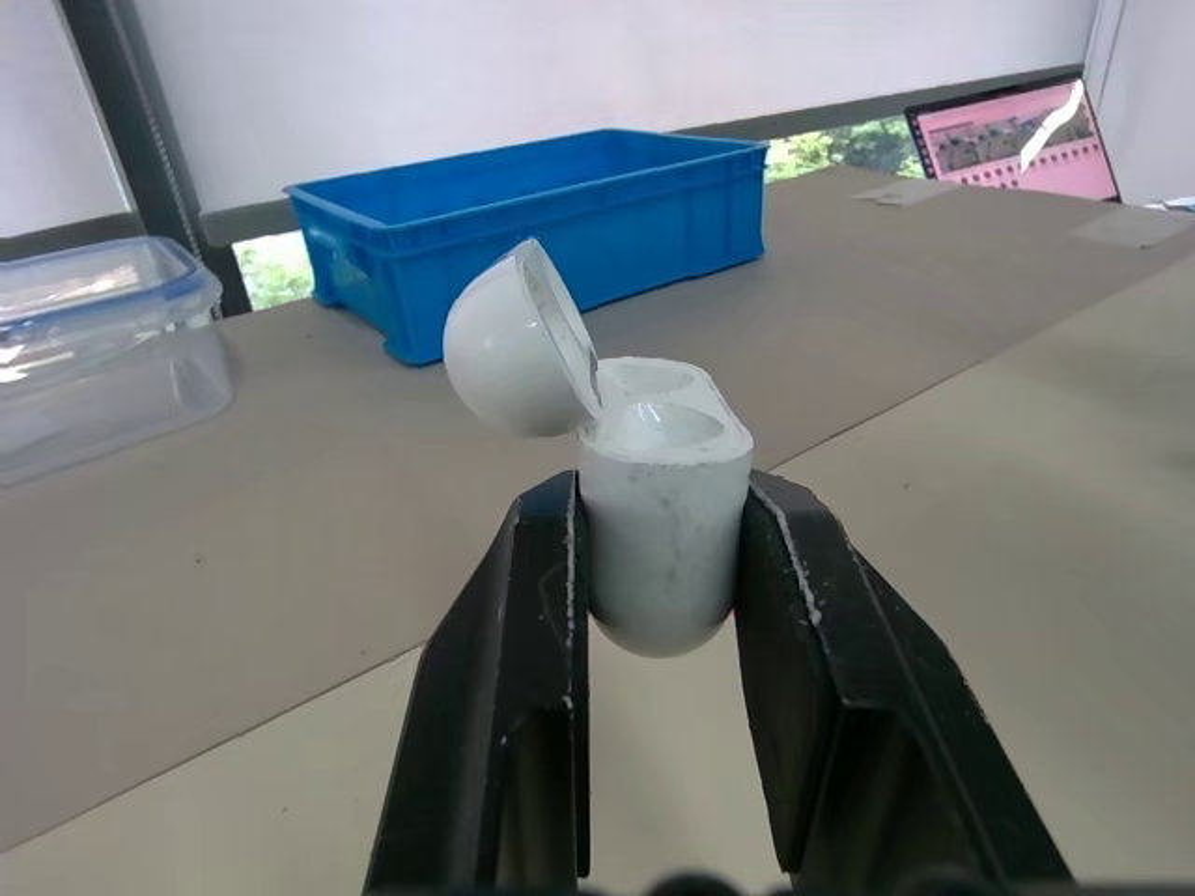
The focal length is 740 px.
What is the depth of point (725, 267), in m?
0.554
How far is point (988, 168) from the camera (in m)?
0.997
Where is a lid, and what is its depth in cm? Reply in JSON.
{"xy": [520, 359], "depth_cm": 8.3}
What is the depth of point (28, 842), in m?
0.187
